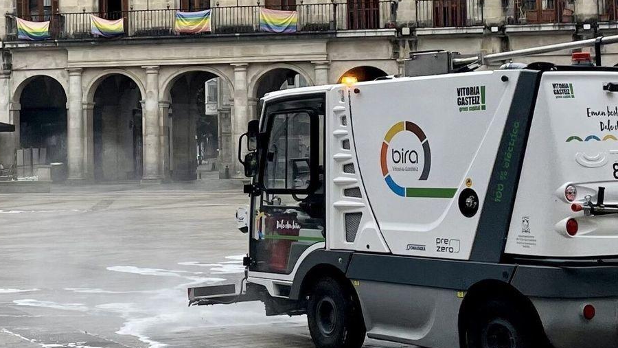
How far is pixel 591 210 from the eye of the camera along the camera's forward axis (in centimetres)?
850

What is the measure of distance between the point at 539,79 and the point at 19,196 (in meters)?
31.0

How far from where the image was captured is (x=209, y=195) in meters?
35.9

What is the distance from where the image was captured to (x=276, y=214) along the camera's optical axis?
36.5 ft

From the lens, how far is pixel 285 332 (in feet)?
39.6

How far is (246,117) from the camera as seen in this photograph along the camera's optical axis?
42.6 m

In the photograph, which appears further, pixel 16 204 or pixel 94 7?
pixel 94 7

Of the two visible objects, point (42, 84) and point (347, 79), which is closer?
point (347, 79)

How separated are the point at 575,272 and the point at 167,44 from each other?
3621cm

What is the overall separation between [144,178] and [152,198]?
7955 millimetres

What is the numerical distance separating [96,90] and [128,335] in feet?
121

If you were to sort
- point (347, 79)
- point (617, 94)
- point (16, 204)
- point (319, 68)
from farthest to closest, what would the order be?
point (319, 68), point (16, 204), point (347, 79), point (617, 94)

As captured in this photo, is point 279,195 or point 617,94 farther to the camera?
point 279,195

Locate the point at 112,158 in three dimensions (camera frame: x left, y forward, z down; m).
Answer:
(8.83, 48.42, -0.68)

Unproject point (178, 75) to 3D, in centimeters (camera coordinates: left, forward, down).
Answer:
(528, 4362, -399)

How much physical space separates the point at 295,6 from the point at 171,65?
551 centimetres

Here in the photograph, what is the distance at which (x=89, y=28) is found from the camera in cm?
4418

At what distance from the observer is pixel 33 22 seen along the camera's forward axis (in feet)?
146

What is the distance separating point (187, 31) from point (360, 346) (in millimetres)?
33961

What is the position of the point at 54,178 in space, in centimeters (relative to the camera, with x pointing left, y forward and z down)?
(1056, 4471, 17)

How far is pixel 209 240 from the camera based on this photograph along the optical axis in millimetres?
22137

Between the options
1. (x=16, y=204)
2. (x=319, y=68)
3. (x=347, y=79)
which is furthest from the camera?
(x=319, y=68)

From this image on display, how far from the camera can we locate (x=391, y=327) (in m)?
9.89
